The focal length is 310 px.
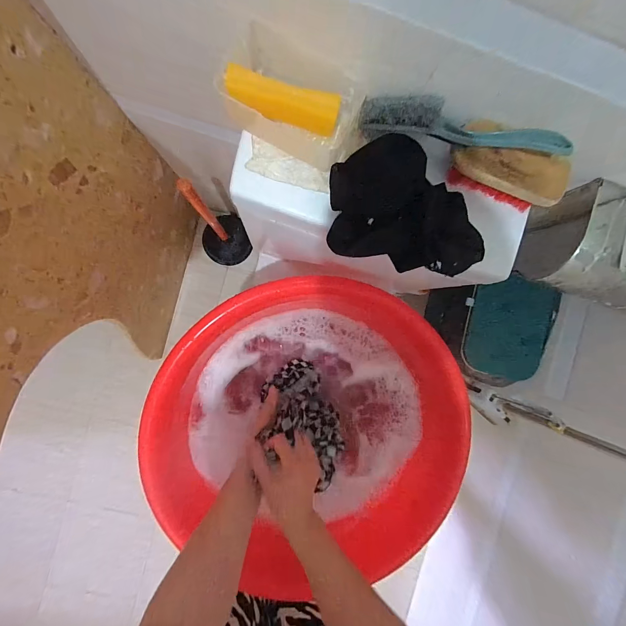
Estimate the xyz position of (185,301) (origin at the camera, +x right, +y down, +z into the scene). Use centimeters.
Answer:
(-43.6, -3.9, 104.7)

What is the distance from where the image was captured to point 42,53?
0.354 meters

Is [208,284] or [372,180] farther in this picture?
[208,284]

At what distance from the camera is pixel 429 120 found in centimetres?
29.7

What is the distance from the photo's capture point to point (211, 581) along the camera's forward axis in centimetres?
35.5

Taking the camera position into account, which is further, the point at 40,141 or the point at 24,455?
the point at 24,455

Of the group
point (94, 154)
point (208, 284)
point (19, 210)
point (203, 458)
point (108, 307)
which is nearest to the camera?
point (19, 210)

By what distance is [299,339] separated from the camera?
601 millimetres

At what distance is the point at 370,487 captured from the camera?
0.622 meters

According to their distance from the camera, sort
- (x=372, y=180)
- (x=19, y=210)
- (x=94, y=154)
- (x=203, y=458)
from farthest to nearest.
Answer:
1. (x=203, y=458)
2. (x=94, y=154)
3. (x=19, y=210)
4. (x=372, y=180)

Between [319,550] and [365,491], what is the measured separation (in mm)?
252

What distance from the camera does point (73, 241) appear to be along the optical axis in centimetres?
47.7

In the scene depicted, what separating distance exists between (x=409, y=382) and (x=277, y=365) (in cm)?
25.6

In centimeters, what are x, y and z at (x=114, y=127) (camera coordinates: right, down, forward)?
(-32.8, -30.5, 50.5)

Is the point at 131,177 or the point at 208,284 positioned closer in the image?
the point at 131,177

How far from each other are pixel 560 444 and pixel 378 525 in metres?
0.579

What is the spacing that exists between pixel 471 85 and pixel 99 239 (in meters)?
0.618

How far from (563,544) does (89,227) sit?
1.242 m

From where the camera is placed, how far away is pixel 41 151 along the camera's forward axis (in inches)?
15.07

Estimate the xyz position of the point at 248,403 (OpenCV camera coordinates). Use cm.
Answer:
(-12.5, 17.6, 59.7)

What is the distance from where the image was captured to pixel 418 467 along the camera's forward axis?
0.589m

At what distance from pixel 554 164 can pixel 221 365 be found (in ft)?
1.769

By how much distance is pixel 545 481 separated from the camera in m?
0.842
